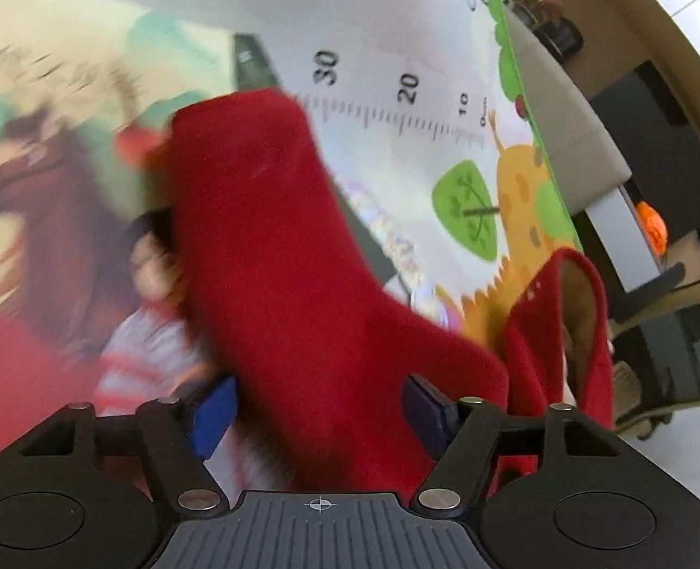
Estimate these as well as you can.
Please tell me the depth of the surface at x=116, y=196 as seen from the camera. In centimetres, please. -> approx. 14.5 centimetres
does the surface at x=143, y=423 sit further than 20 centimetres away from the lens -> no
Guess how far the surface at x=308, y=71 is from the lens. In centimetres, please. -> approx. 28.9 centimetres
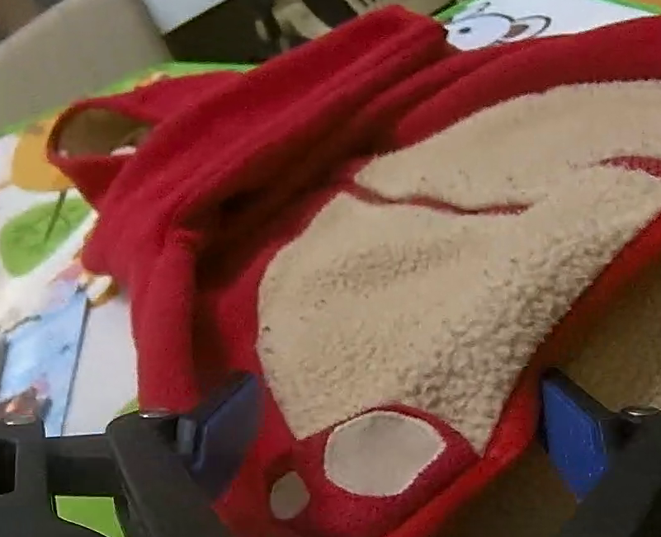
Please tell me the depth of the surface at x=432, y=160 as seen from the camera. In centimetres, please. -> approx. 30.6 centimetres
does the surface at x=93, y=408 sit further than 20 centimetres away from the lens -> yes
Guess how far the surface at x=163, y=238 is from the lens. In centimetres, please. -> approx. 31.5 centimetres
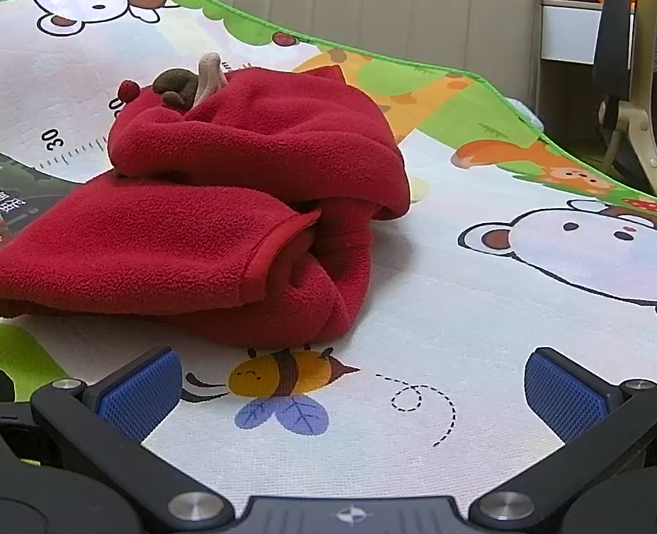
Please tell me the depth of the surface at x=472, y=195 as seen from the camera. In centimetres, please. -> approx. 49.2 centimetres
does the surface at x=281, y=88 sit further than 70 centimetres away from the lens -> no
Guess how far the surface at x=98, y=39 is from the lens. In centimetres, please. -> approx. 64.5 centimetres
